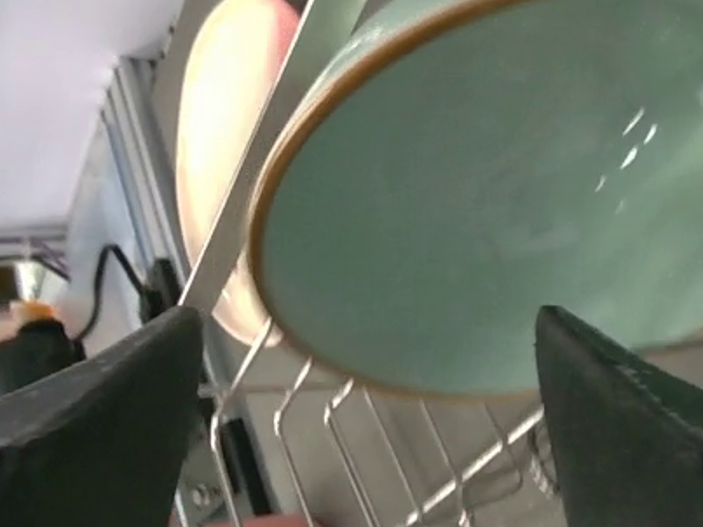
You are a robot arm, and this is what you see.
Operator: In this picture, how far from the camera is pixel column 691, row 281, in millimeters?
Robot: 161 mm
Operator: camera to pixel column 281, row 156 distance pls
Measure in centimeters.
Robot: 11.8 cm
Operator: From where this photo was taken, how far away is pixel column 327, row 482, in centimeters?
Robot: 38.0 cm
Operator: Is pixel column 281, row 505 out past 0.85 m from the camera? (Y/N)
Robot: N
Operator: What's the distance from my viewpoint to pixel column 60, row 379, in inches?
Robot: 4.1 in
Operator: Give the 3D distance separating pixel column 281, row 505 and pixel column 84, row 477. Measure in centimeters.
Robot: 36.0 cm
